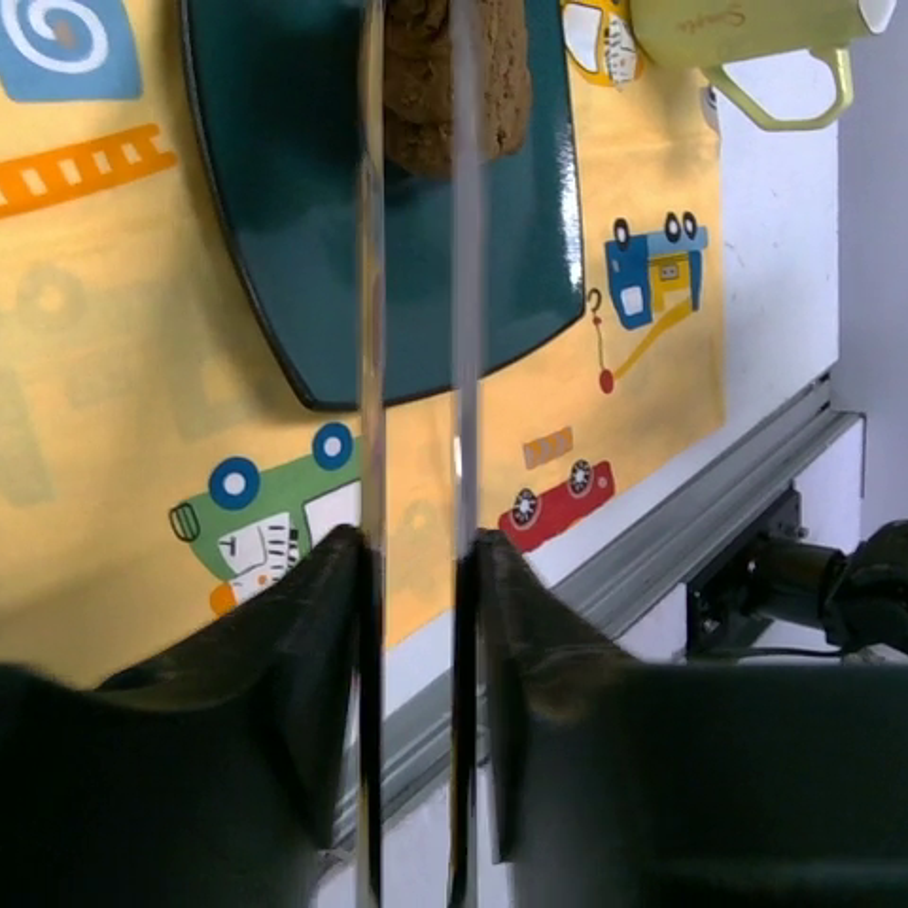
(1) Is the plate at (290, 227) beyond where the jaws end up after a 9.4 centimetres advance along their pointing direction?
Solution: yes
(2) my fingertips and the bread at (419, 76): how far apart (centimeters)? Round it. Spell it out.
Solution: fifteen centimetres
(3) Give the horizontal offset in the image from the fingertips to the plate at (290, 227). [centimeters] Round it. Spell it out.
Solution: four centimetres left
